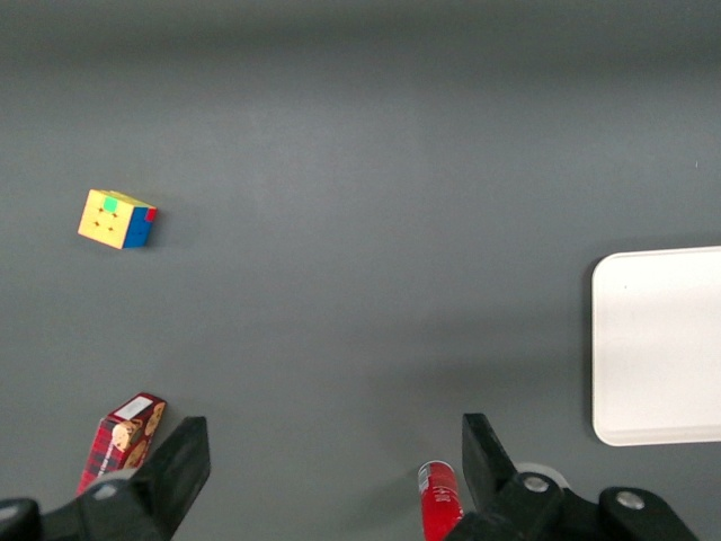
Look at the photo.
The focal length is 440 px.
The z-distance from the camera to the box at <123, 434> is 21.0in.
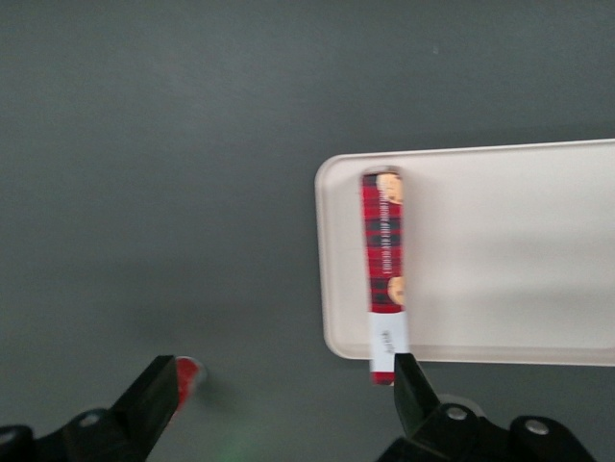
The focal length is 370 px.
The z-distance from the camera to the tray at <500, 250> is 17.0in.
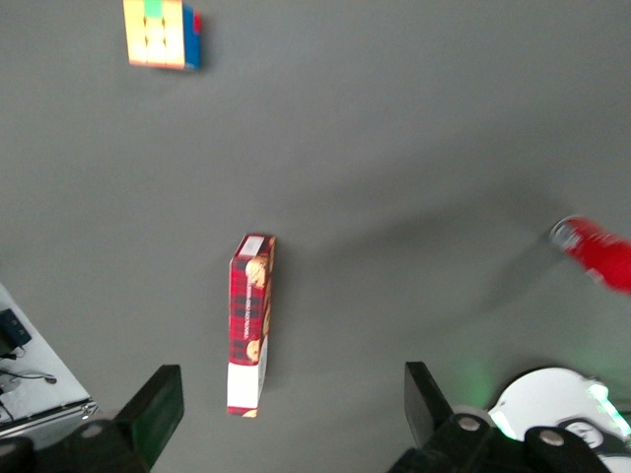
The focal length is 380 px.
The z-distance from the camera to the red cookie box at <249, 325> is 18.2in.
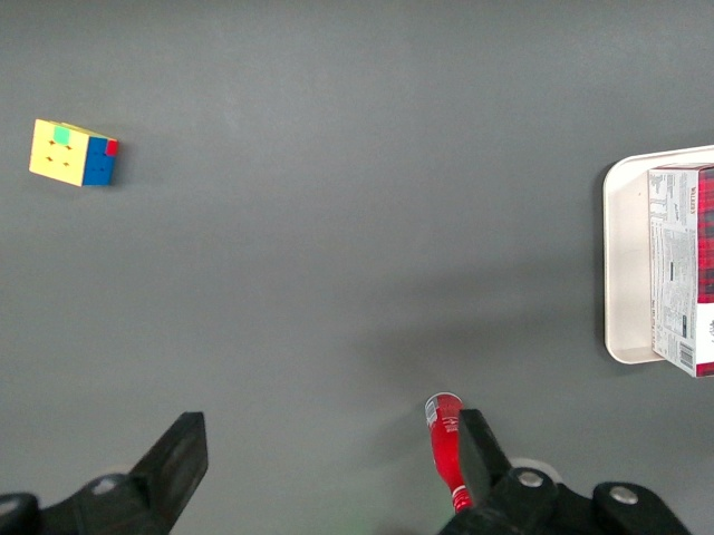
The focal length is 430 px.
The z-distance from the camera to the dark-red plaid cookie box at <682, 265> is 19.3in.
